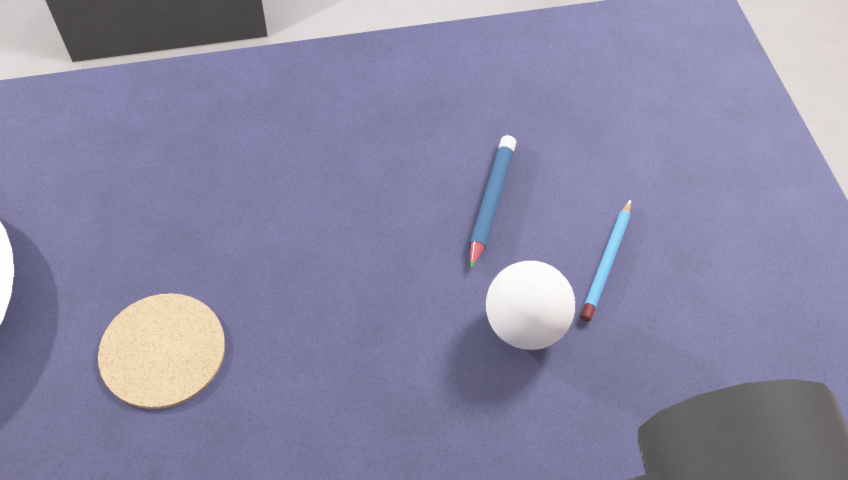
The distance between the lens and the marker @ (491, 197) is 747 mm.
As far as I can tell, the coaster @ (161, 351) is 675 mm from the camera.
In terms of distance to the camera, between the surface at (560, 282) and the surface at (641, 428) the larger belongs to the surface at (560, 282).
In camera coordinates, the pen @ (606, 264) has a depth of 721 mm.
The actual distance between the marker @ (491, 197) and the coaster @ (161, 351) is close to 291 mm.
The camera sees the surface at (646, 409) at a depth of 666 mm.
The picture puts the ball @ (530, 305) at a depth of 638 mm.
